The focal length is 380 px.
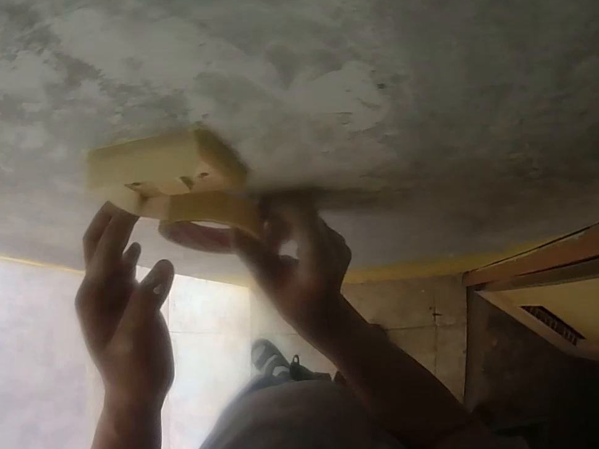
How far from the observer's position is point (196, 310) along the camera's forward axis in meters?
1.625

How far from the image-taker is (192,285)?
163.9 cm

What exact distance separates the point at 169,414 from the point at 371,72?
5.700ft

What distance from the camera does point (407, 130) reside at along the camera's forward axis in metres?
0.204

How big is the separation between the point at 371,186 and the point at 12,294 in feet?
4.611

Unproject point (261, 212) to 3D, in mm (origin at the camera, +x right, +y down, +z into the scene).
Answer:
(-31, -10, 305)

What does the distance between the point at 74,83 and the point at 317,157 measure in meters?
0.148

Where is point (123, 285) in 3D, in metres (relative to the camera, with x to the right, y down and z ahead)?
(-0.131, 0.047, 0.262)

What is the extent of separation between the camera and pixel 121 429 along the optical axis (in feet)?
0.816

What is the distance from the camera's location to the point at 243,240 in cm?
30.4

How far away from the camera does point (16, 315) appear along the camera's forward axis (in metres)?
1.114

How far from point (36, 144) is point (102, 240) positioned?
0.095 m

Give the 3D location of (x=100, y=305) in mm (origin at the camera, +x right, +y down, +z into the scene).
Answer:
(-140, 59, 239)

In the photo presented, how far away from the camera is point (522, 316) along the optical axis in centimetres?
124.9

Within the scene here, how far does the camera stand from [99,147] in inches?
7.44

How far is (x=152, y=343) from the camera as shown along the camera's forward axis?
0.794 feet
